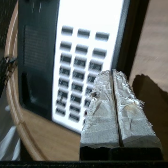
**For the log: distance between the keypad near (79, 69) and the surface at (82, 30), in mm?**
41mm

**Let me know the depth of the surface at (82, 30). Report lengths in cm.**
15.1cm

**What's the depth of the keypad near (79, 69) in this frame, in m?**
0.164m

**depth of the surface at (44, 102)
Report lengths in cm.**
21.1cm

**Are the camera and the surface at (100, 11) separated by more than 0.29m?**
No

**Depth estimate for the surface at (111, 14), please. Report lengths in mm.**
132mm

